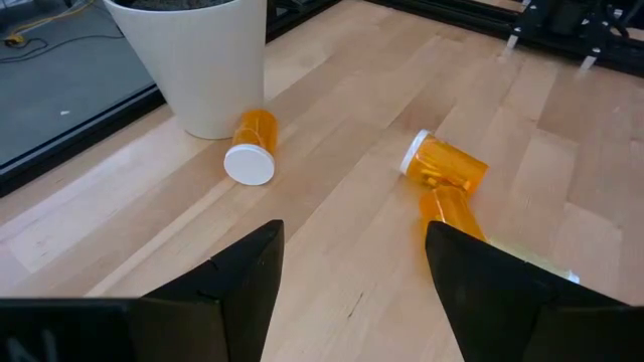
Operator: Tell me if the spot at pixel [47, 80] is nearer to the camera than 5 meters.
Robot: Yep
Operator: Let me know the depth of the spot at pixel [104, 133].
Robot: Somewhere near 0.350 meters.
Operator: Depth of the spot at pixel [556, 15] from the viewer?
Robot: About 0.481 meters from the camera.
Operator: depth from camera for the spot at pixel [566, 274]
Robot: Approximately 0.259 meters.
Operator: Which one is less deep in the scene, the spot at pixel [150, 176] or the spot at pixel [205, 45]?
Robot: The spot at pixel [205, 45].
